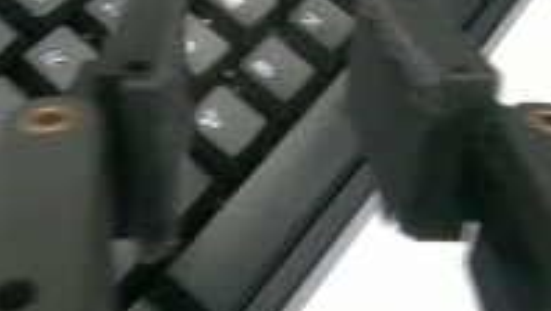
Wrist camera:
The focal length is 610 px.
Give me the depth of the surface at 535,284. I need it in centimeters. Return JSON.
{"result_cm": 6.6}
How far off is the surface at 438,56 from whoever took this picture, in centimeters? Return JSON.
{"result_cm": 8.4}
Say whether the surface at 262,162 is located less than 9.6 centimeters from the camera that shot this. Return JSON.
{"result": false}
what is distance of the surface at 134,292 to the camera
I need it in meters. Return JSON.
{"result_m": 0.123}
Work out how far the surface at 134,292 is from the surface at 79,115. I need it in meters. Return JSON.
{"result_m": 0.058}
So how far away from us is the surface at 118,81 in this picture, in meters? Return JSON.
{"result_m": 0.079}
